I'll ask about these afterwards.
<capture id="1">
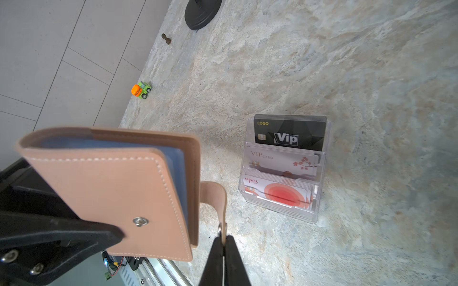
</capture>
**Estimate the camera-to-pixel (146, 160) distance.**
Roughly 7.6 centimeters from the viewpoint.

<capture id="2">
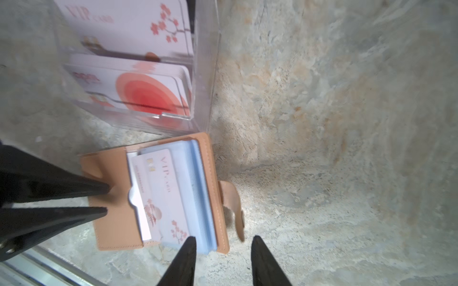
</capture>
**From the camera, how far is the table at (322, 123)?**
Estimated at 14.4 centimeters.

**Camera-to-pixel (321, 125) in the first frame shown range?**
It's about 18.4 centimeters away.

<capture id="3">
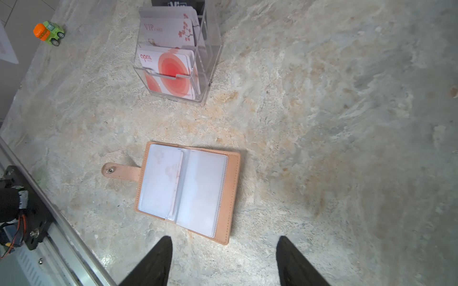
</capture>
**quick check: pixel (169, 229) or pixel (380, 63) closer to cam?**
Pixel (380, 63) is in front.

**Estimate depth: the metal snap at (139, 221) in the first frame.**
That's 10.8 centimeters.

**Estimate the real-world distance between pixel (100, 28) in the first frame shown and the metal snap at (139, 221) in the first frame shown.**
Around 63.4 centimeters.

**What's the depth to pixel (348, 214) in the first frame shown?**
Approximately 21.0 centimeters.

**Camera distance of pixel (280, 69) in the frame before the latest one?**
14.3 centimeters or so.

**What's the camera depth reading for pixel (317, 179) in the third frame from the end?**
Roughly 19.6 centimeters from the viewpoint.

